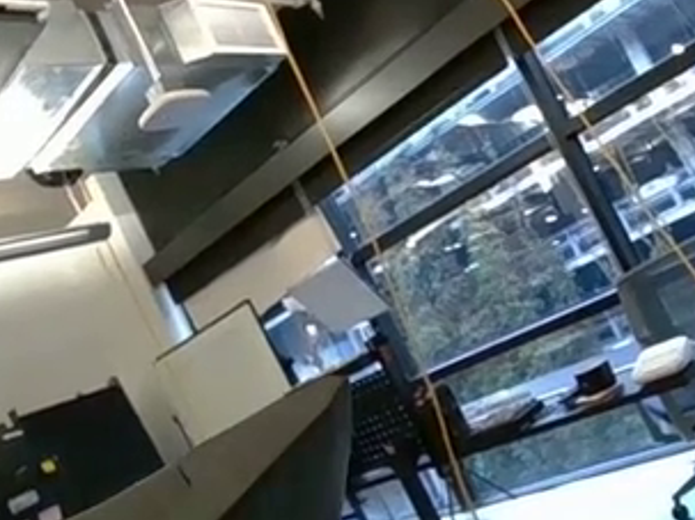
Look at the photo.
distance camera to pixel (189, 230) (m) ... 4.29
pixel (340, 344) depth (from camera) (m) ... 3.55
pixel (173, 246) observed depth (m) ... 4.38
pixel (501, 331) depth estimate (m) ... 3.46
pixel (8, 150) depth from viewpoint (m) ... 3.46
